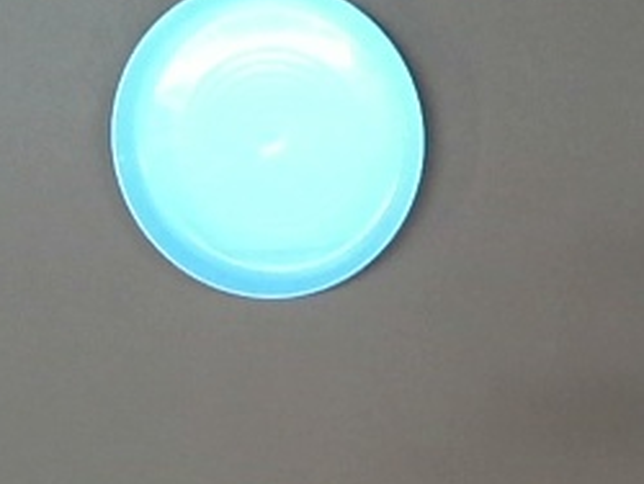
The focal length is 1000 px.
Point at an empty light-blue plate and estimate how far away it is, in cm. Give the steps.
Location: (271, 137)
Edge pixels: (112, 137), (426, 137)
Span in the image = 426 - 112 = 314 px
Real span ≈ 18.6 cm
Distance = focal length * real span / span in the image = 1000 * 18.6 / 314 = 59.2 cm
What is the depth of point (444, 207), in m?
0.603
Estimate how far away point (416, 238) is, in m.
0.608
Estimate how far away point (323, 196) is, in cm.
59.9
